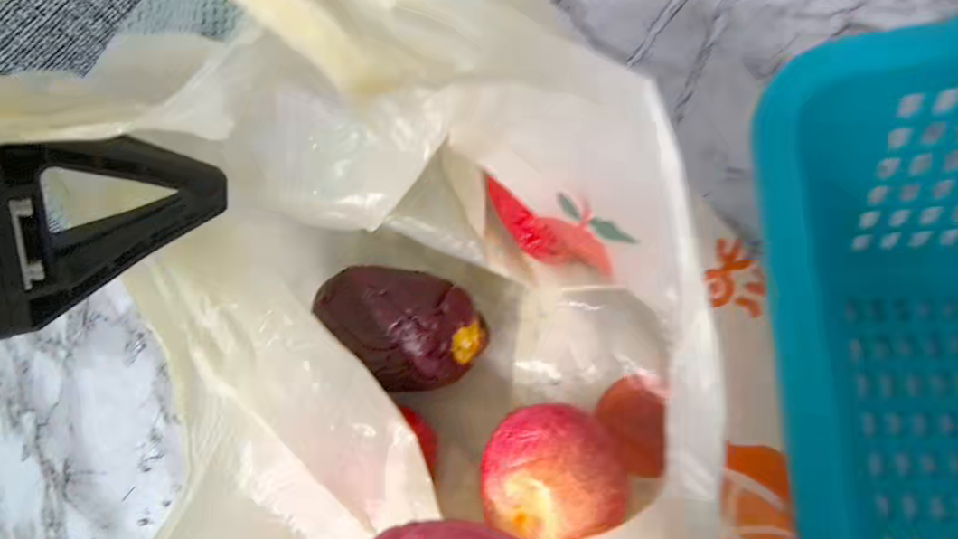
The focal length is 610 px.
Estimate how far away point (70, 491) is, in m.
0.37
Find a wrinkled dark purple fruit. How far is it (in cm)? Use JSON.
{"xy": [407, 323], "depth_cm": 27.1}
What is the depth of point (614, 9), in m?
0.39
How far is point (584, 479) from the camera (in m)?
0.23
